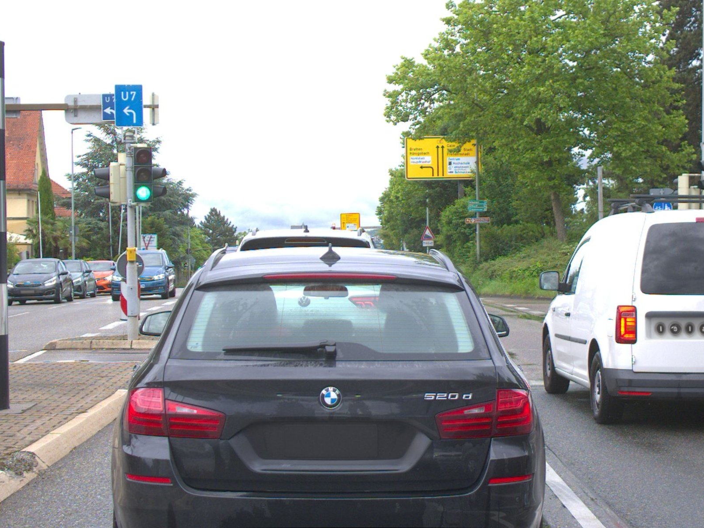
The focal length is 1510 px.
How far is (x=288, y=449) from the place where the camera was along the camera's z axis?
567cm

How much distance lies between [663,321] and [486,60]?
140 feet

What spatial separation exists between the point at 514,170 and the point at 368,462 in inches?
2367

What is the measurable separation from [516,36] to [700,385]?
140 feet

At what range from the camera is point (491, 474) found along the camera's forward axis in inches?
221

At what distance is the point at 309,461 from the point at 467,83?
50340 millimetres

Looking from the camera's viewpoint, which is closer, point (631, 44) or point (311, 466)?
point (311, 466)

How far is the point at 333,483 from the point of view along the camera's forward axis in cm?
564

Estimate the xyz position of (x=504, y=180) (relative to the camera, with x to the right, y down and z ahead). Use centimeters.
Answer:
(658, -358, 6492)

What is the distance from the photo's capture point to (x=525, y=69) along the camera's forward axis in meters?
52.5

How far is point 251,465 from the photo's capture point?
5.54 m

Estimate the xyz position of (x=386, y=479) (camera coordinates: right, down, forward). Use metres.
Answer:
(0.13, 0.79, 5.58)

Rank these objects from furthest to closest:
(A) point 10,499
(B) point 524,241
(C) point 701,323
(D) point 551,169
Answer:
1. (B) point 524,241
2. (D) point 551,169
3. (C) point 701,323
4. (A) point 10,499

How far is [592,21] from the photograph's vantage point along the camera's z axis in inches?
2252

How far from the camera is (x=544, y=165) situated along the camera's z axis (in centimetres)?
5590

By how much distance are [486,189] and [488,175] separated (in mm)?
5159

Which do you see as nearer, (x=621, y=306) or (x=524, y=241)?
(x=621, y=306)

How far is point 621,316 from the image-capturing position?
1230 centimetres

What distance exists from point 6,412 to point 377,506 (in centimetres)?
735

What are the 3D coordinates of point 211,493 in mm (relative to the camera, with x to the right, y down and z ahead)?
(-529, 855, 5667)

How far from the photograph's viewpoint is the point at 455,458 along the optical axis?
18.5ft

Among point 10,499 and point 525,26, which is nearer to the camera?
point 10,499

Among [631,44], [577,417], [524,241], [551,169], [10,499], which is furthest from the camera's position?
[524,241]
